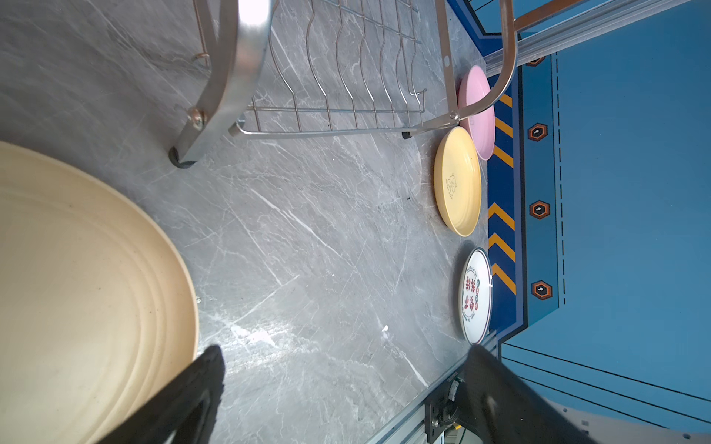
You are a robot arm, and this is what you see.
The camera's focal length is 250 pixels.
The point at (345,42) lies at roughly 301 mm from the camera.
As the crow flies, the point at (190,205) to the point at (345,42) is 250 mm.
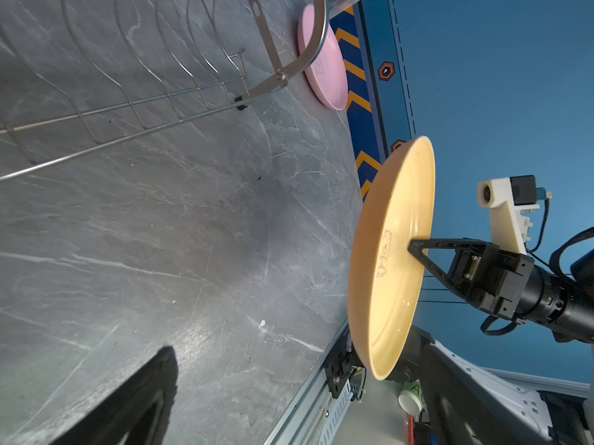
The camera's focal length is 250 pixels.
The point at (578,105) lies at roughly 501 mm from the camera.
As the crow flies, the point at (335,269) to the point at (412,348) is 184 mm.
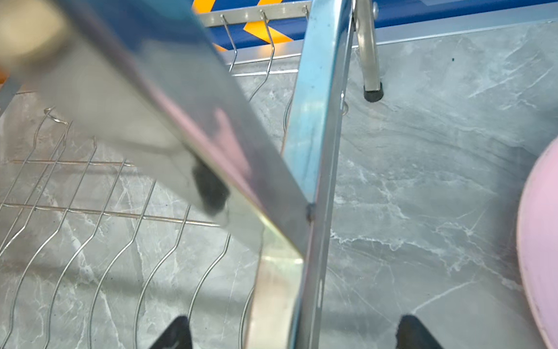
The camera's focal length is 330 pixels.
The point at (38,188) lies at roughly 348 mm from the camera.
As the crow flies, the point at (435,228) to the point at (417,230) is 11 mm.
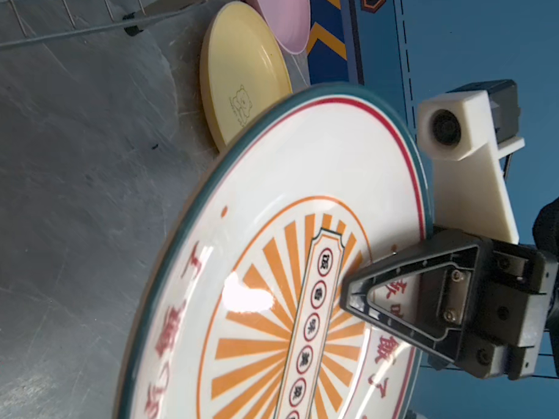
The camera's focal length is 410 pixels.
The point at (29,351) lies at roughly 245 mm from the camera.
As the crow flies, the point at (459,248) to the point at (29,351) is 257 mm.
